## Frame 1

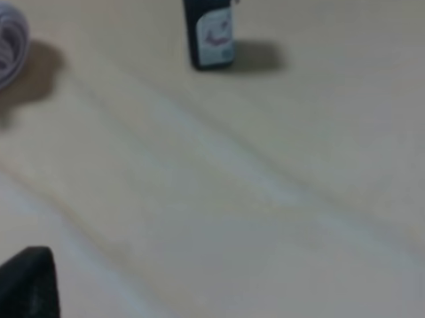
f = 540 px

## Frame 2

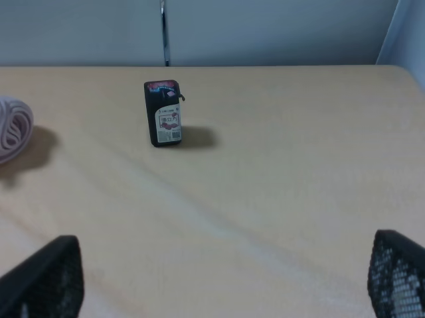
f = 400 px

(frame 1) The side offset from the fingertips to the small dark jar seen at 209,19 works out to 1.2 cm to the left.
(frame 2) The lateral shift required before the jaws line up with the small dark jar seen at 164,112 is 5.3 cm to the left.
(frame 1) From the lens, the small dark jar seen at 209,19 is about 47.1 cm away.
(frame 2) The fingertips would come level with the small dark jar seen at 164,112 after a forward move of 39.1 cm.
